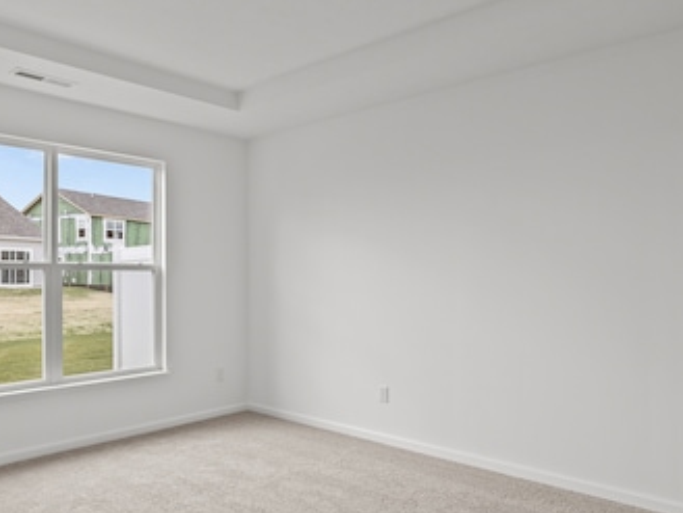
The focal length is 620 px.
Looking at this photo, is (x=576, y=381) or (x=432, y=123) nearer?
(x=576, y=381)

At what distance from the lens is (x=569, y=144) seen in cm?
371

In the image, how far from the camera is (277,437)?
4589mm

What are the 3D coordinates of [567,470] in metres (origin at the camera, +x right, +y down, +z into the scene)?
(1.32, 1.26, 3.63)

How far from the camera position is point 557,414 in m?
3.68

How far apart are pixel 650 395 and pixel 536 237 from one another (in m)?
1.08

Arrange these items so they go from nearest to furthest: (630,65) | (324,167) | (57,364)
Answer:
(630,65), (57,364), (324,167)

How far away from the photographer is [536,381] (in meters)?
3.77

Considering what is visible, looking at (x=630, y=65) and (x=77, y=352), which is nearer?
(x=630, y=65)

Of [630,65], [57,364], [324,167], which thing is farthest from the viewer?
[324,167]

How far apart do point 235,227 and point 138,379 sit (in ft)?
5.23

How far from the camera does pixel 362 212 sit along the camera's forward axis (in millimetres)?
4719

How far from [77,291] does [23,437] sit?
1074 mm

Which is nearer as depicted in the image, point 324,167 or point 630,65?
point 630,65

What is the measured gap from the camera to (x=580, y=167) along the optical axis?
367 centimetres

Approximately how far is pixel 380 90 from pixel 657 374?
243cm

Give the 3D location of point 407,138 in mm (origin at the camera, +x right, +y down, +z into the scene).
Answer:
(461, -832, 4462)

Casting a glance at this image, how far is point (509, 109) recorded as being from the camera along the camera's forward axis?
3.97 m

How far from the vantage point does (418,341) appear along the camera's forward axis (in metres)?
4.35

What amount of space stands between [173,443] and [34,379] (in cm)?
108

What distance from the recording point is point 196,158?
517cm

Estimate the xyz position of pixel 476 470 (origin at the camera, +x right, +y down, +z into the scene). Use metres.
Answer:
(0.86, 1.38, 3.94)

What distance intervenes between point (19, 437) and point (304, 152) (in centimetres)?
300
